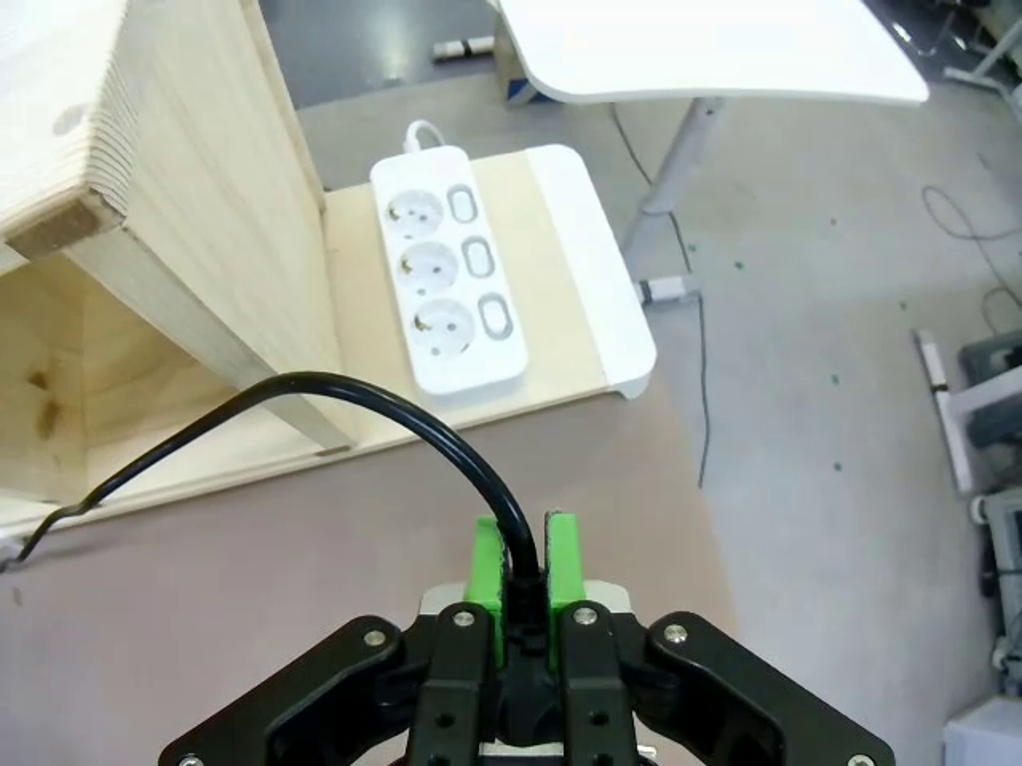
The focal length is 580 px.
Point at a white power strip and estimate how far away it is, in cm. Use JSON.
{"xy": [446, 294], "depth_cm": 34.7}
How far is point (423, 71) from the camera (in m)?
1.602
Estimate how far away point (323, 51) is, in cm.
160.9
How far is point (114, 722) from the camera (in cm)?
33.3
